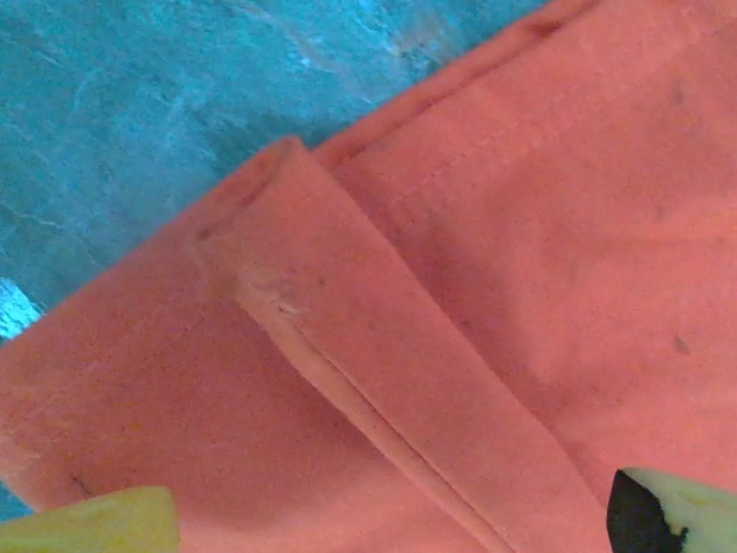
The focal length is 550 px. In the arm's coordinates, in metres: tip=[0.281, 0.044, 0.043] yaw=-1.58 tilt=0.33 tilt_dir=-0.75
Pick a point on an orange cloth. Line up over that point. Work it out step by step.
Orange cloth: at (404, 378)
Where the gripper would land: (368, 442)
Gap right in the picture ≈ 0.008 m
Gap up in the picture ≈ 0.013 m
Picture right, in the arm's axes = (cos(yaw), sin(yaw)) = (cos(-1.58), sin(-1.58)) = (-0.009, -1.000)
Picture up, in the arm's axes = (-sin(yaw), cos(yaw)) = (1.000, -0.009)
Move = gap right × picture right + gap up × picture up = 0.008 × (-0.009, -1.000) + 0.013 × (1.000, -0.009) = (0.013, -0.008) m
Target = tip + move = (0.281, 0.044) + (0.013, -0.008) = (0.294, 0.036) m
Length of the move = √(0.013² + (-0.008)²) = 0.015 m
Already lined up (within 0.02 m)? 0.015 < 0.02, so yes
